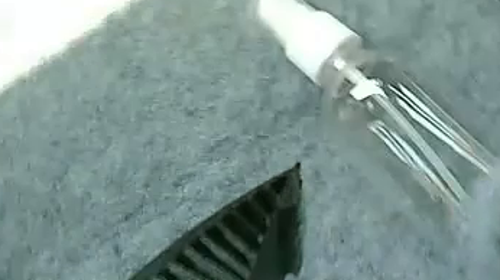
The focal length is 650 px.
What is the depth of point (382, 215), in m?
0.25
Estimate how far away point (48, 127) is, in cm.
30.6
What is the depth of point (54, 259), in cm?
30.6
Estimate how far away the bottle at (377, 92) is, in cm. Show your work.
Actual span ≈ 2.9 cm
Edges: (347, 125), (399, 70)
Span in pixels = √((399 − 347)² + (125 − 70)²) = 76 px
Depth = focal length × actual span / span in pixels = 650 × 2.9 / 76 = 24.8 cm
